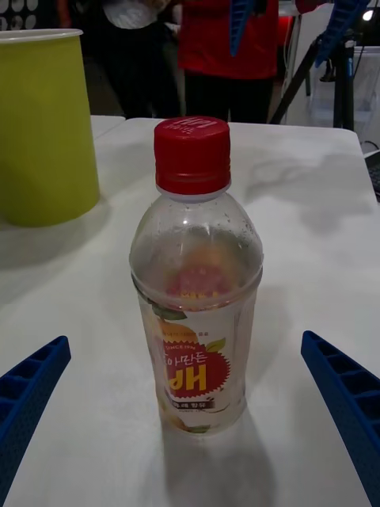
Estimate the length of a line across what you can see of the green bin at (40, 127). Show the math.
Physical size: about 26.4 cm
Edges: (49, 29), (49, 225)
Size in the image = 225 - 29 = 196 px
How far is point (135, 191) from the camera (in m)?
0.528
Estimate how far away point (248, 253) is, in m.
0.139
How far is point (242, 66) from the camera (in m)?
1.158
